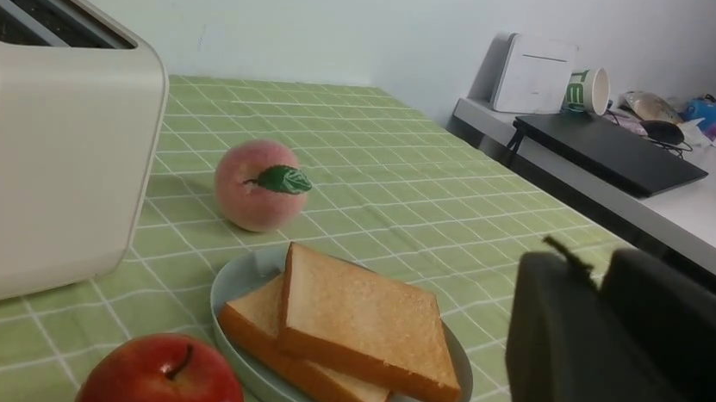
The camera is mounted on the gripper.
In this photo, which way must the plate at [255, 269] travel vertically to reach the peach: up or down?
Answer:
up
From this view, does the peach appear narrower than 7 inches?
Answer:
yep
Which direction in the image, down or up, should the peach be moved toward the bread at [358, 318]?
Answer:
down
